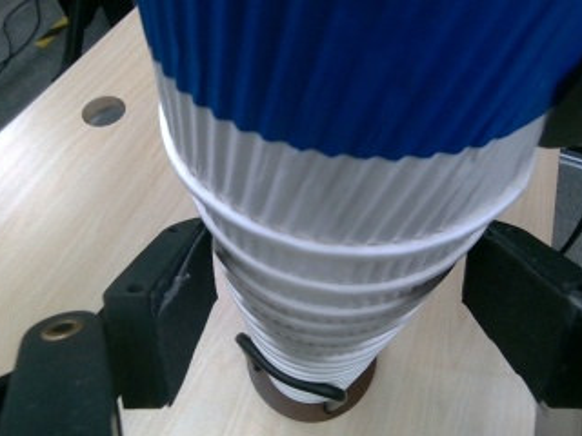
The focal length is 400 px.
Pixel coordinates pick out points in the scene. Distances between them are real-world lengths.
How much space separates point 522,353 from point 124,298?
0.08 m

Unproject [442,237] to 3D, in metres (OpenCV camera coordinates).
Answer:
(0.030, 0.004, 0.077)

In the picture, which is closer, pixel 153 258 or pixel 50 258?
pixel 153 258

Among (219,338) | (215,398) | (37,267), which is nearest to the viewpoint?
(215,398)

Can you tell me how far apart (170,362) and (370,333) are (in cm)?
6.8

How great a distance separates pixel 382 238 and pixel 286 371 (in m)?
0.14

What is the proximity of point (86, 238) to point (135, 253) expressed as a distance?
0.05m

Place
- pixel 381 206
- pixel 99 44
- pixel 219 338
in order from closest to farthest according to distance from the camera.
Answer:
1. pixel 381 206
2. pixel 219 338
3. pixel 99 44

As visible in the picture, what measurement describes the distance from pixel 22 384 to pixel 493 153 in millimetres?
77

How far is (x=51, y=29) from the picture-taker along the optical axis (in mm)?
1553

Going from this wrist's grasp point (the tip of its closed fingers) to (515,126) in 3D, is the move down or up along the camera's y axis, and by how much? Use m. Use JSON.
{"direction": "up", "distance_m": 0.021}

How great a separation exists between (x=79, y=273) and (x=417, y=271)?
361 millimetres

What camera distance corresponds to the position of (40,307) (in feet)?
1.15

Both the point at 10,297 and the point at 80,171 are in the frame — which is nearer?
the point at 10,297

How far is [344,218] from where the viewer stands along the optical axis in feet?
0.23

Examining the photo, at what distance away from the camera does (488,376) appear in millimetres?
325

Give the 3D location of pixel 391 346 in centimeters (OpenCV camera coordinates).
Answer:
(8.7, 11.1, 33.7)

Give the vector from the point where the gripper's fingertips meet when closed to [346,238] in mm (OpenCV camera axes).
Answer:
(-2, -4, -38)

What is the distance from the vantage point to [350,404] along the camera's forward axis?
0.30m

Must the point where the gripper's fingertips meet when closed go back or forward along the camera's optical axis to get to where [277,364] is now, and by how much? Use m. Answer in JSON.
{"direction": "forward", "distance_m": 0.079}

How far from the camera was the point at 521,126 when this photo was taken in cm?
5.8

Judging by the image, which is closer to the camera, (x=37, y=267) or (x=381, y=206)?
(x=381, y=206)

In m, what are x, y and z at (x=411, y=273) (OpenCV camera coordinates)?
(0.027, 0.012, 0.087)

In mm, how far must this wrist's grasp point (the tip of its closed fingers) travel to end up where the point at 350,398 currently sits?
235

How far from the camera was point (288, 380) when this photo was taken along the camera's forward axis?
20.3 cm

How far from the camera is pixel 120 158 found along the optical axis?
0.43 metres

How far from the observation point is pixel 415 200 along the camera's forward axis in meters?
0.07
